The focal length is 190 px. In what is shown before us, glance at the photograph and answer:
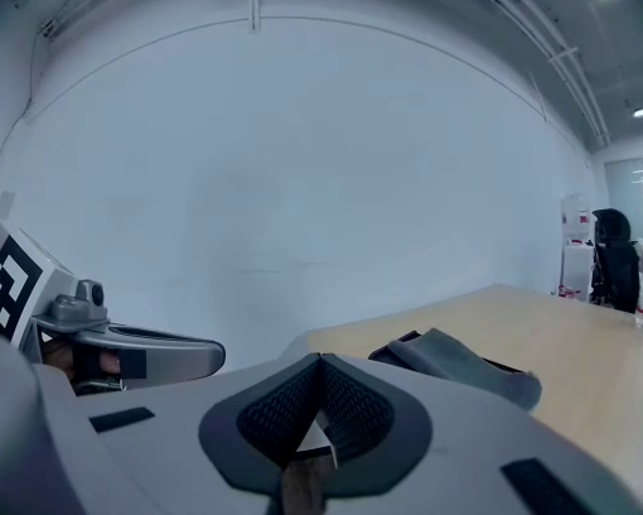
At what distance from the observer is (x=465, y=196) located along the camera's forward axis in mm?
690

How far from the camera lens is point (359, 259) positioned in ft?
2.068

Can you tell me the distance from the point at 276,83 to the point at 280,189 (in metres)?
0.419

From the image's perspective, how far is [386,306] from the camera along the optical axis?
25.88 inches

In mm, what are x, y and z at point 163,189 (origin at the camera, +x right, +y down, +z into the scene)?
(-526, -221, 510)

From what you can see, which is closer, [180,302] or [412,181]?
[180,302]

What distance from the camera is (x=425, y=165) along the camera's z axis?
0.649 m

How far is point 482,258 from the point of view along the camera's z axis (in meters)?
0.727

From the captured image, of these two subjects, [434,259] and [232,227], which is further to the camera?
[434,259]

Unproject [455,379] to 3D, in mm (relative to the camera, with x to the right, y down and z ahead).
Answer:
(188, 174, 208)

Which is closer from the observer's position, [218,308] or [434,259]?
[218,308]

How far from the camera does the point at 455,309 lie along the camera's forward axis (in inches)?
23.11

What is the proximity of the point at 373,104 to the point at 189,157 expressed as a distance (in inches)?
27.37

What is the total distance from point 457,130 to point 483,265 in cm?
65.1

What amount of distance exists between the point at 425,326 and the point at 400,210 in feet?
1.323

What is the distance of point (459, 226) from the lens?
2.270ft

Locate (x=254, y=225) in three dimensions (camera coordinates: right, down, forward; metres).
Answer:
(-0.210, -0.099, 0.570)

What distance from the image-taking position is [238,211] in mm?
560

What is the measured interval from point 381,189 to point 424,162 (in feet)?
0.794

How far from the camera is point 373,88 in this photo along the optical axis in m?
0.598

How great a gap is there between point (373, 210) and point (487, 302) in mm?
574
